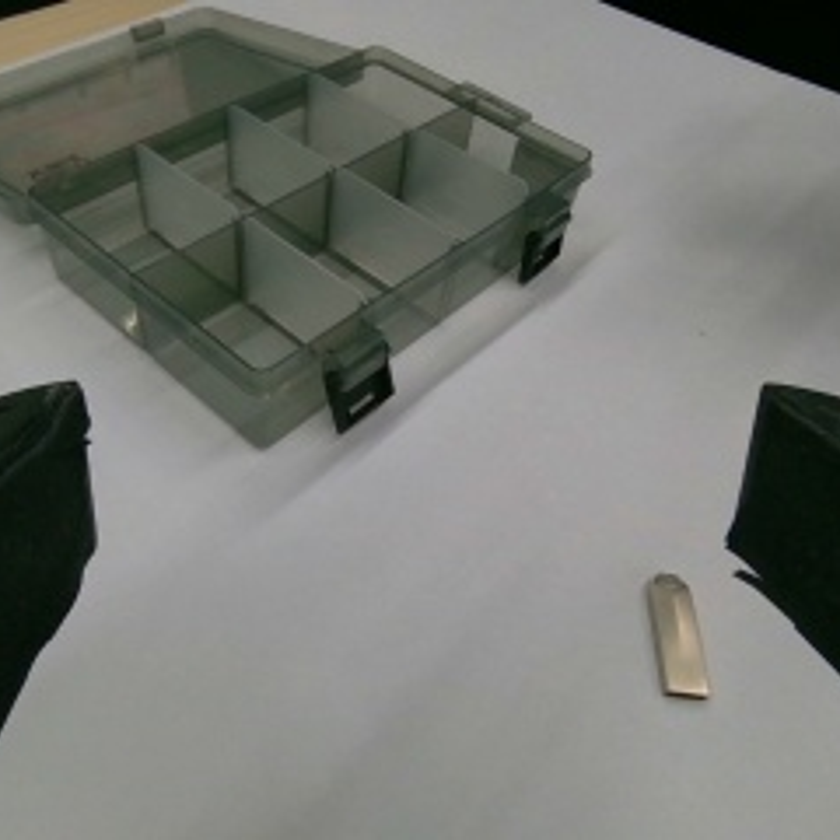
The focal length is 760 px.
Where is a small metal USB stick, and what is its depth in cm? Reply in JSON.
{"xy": [670, 596], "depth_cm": 23.7}
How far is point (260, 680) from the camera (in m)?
0.21
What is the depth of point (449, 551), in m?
0.24
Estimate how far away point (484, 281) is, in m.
0.32
